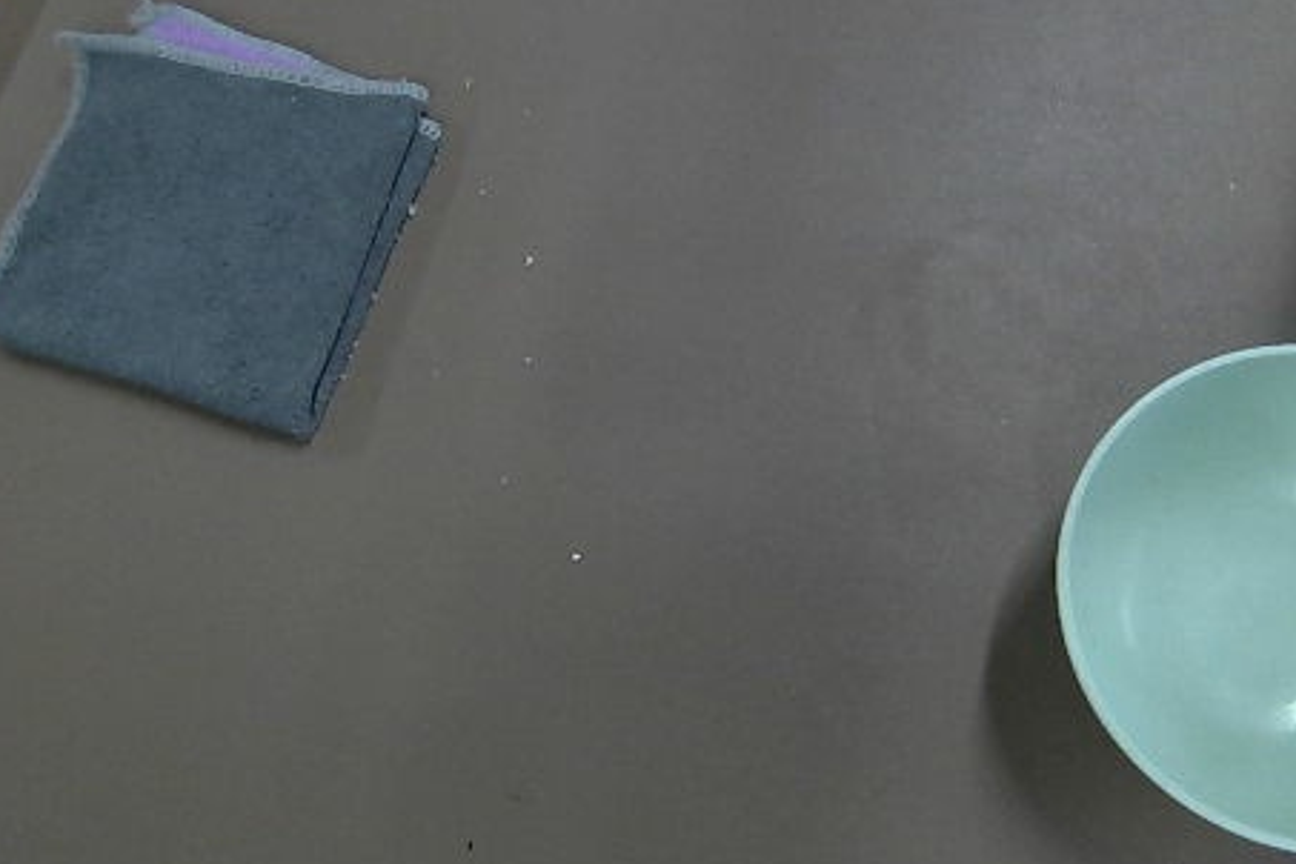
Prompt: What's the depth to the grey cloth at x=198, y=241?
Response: approx. 0.443 m

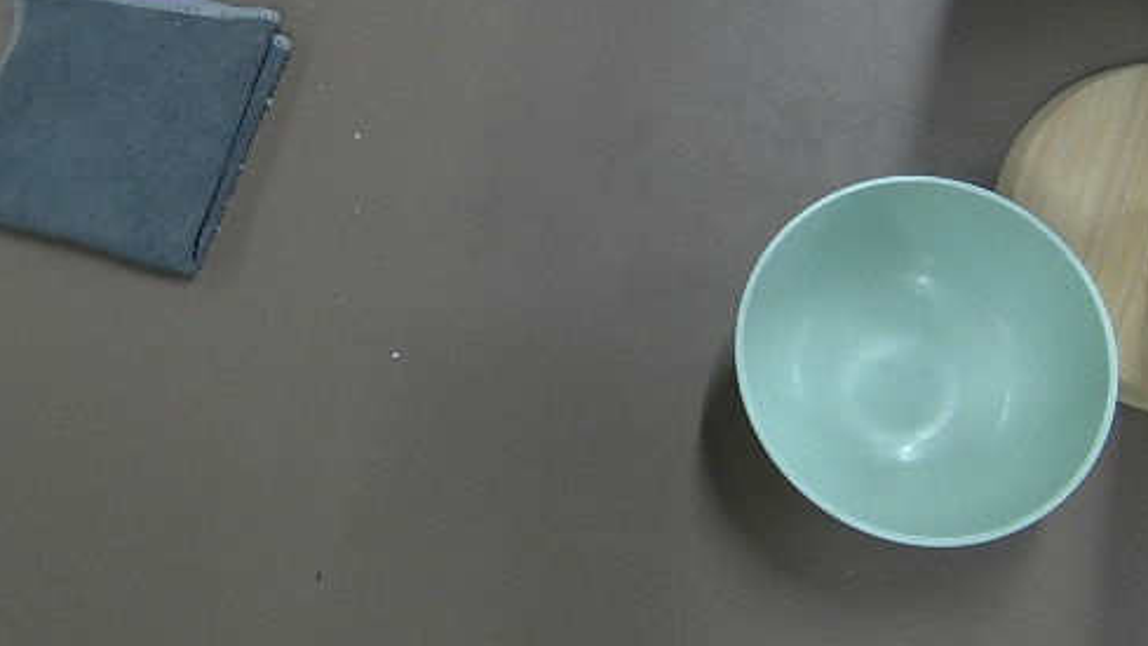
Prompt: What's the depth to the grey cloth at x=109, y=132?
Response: approx. 0.485 m

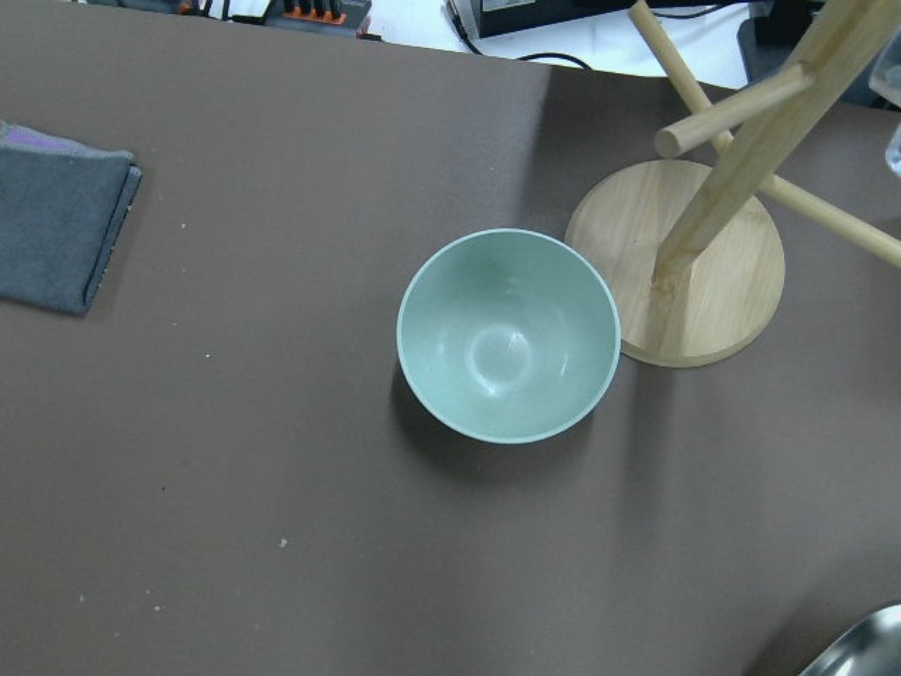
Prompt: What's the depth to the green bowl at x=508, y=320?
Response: approx. 0.441 m

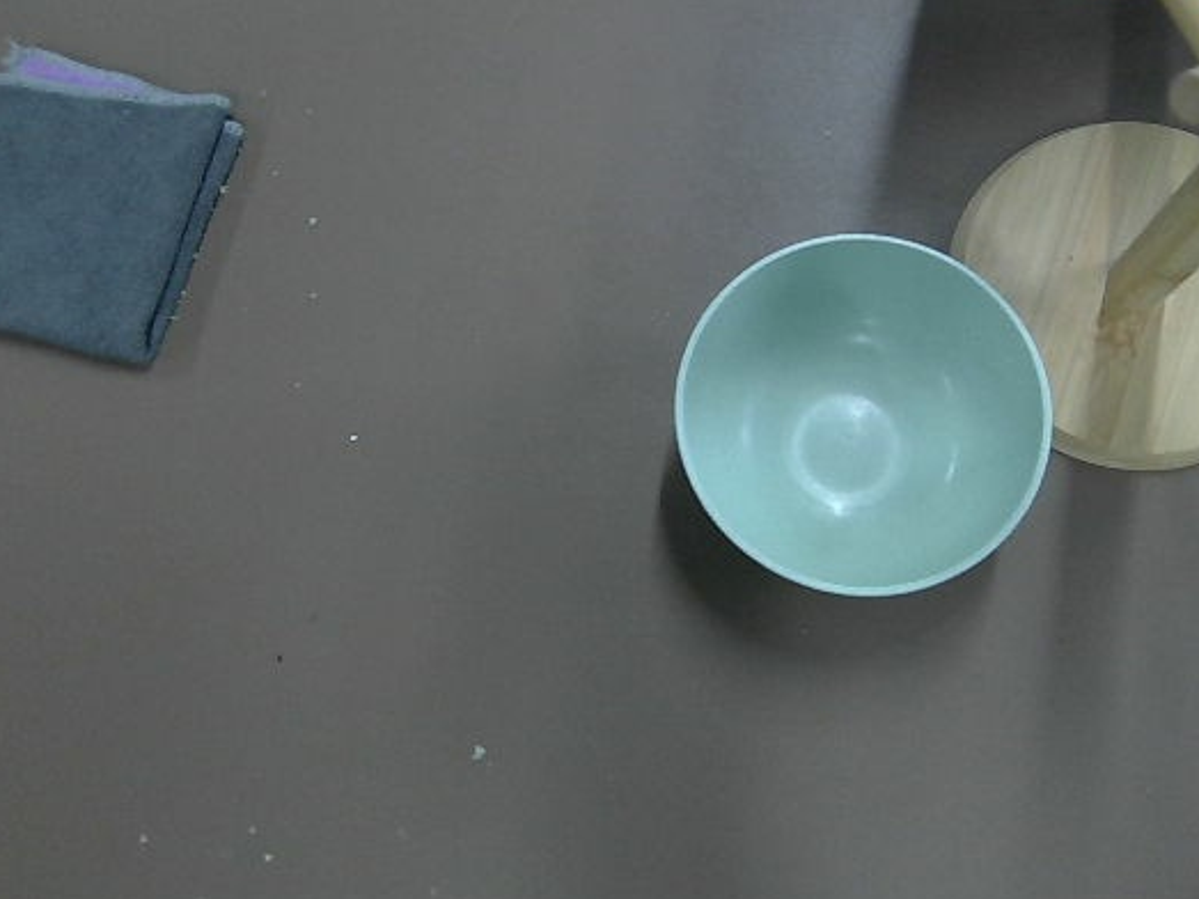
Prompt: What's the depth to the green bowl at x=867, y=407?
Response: approx. 0.429 m

